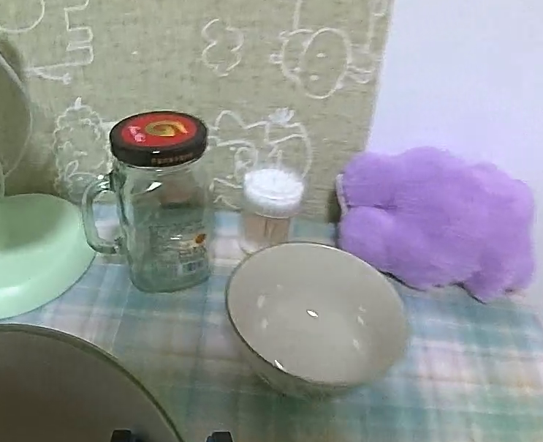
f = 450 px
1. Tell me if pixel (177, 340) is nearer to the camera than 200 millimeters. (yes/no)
no
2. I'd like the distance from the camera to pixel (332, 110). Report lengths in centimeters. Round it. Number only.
43
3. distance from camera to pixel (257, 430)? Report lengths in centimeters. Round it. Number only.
29
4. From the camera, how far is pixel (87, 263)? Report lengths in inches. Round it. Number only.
15
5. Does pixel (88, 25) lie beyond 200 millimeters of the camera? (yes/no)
yes
